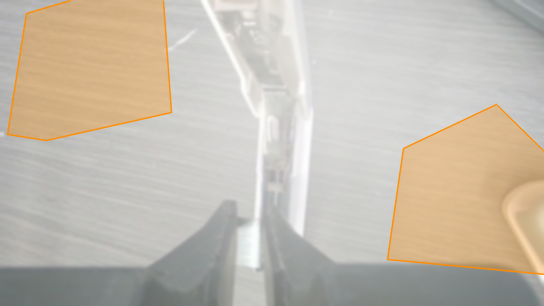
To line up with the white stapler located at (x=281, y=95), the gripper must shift right.
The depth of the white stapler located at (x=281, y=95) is 6.1 inches.
